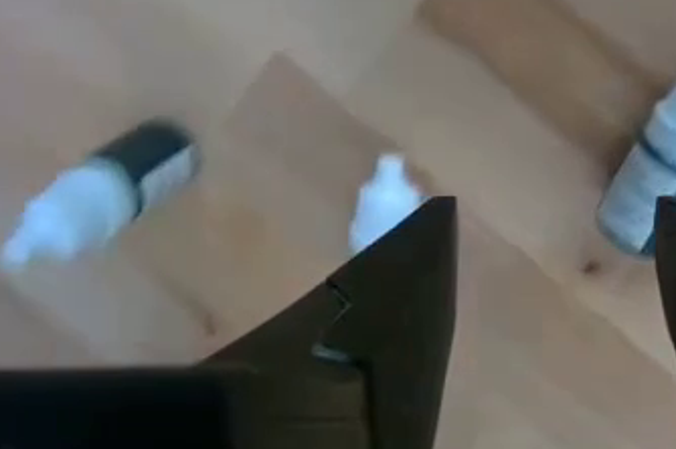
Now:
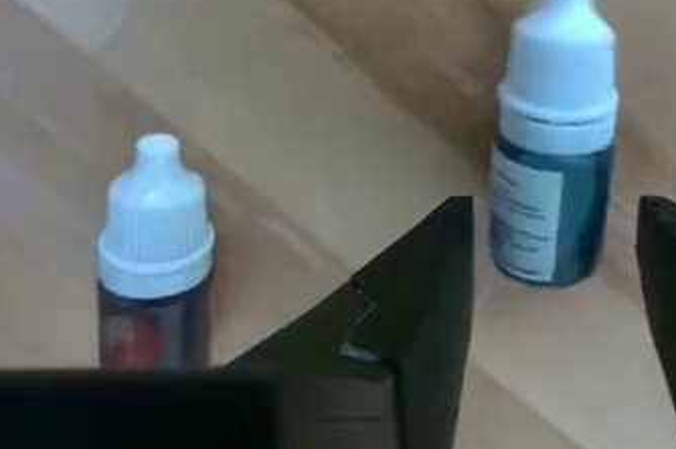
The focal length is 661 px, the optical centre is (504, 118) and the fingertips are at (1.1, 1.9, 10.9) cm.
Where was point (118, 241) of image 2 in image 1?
[366, 228]
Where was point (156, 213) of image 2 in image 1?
[389, 208]
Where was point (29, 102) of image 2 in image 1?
[299, 133]
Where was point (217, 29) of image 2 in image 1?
[428, 80]
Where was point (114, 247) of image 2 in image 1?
[363, 232]
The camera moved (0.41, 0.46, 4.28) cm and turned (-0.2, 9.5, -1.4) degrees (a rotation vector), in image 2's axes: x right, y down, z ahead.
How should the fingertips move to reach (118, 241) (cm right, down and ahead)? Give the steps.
Same point in image 1: (366, 228)
Lens distortion: small
Without the rotation = (366, 228) rotated by (0.2, -9.5, 1.4) degrees = (244, 226)
Shift in x = 244 - 118 = 126 px
Pixels from centre = 244 - 504 = -260 px
Depth = (focal length * move right - pixels from centre * move ahead) / shift = (661 * 0.41 - (-260) * 4.28) / 126 = (271.01 - (-1112.8)) / 126 = 1383.81 / 126 = 11.0 cm
Right of the camera = (x - centre x) * depth / focal length = (118 - 504) * 11.0 / 661 = -6.4 cm
Down from the camera = (y - centre y) * depth / focal length = (241 - 118) * 11.0 / 661 = 2.0 cm
From the fingertips = (right, down, depth) - fingertips = (-6.4, 2.0, 11.0) - (1.1, 1.9, 10.9) = (-7.5, 0.1, 0.1) cm
Is that point where the fingertips would close? no
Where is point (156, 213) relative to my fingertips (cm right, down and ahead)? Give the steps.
Same point in image 1: (389, 208)
Lens distortion: small
Without the rotation = (389, 208) rotated by (0.2, -9.5, 1.4) degrees = (269, 205)
Shift in x = 269 - 156 = 113 px
Pixels from centre = 269 - 504 = -235 px
Depth = (focal length * move right - pixels from centre * move ahead) / shift = (661 * 0.41 - (-235) * 4.28) / 113 = (271.01 - (-1005.8)) / 113 = 1276.81 / 113 = 11.3 cm
Right of the camera = (x - centre x) * depth / focal length = (156 - 504) * 11.3 / 661 = -5.9 cm
Down from the camera = (y - centre y) * depth / focal length = (213 - 118) * 11.3 / 661 = 1.6 cm
From the fingertips = (right, down, depth) - fingertips = (-5.9, 1.6, 11.3) - (1.1, 1.9, 10.9) = (-7.0, -0.3, 0.4) cm
Is that point where the fingertips would close? no
